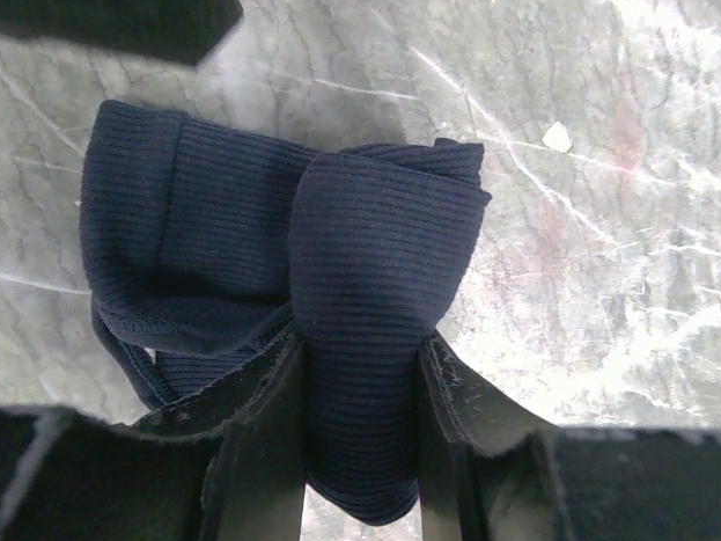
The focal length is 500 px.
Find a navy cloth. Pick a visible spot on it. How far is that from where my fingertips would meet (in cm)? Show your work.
Where the fingertips would meet: pixel (368, 328), depth: about 14.9 cm
Navy cloth: pixel (251, 232), depth: about 14.0 cm
Ahead = object depth - fingertip depth = 14.0 - 14.9 = -0.9 cm
Right of the fingertips: about -3.2 cm
Down from the fingertips: about -2.8 cm
Distance = sqrt(ahead^2 + right^2 + down^2) = sqrt((-0.9)^2 + (-3.2)^2 + (-2.8)^2) = 4.3 cm
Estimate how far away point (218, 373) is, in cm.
14.7
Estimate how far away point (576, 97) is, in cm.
16.4
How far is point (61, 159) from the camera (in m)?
0.14
